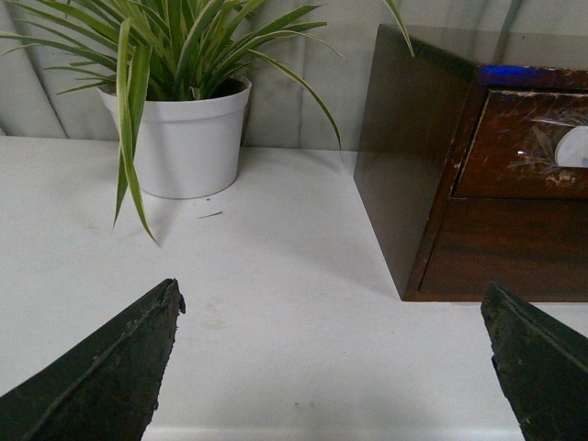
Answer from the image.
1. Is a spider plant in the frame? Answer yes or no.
Yes
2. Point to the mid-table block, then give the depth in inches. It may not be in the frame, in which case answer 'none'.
none
